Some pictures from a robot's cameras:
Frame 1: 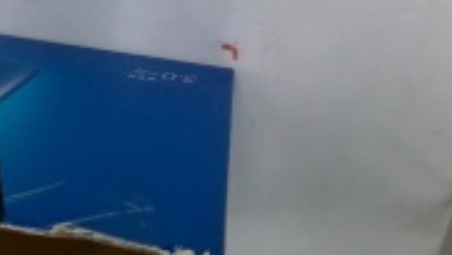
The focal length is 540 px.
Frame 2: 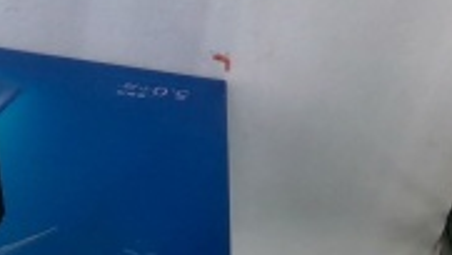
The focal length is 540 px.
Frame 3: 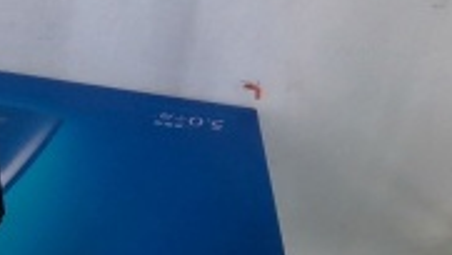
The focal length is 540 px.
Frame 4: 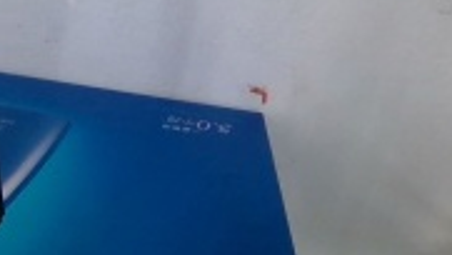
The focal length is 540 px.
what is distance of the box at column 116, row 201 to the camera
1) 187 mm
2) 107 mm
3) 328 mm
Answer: 1
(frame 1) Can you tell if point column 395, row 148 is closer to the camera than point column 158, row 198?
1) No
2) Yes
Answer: 1
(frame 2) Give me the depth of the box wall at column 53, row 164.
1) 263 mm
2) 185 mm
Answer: 2
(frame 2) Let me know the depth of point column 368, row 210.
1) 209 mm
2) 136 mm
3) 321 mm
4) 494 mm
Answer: 3
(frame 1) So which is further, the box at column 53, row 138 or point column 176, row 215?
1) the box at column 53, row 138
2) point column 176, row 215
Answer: 1
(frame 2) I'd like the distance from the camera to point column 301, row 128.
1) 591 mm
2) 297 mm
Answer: 2
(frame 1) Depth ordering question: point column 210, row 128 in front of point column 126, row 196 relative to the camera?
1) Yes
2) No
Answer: 2
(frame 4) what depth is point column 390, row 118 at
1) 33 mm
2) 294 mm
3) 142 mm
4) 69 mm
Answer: 2
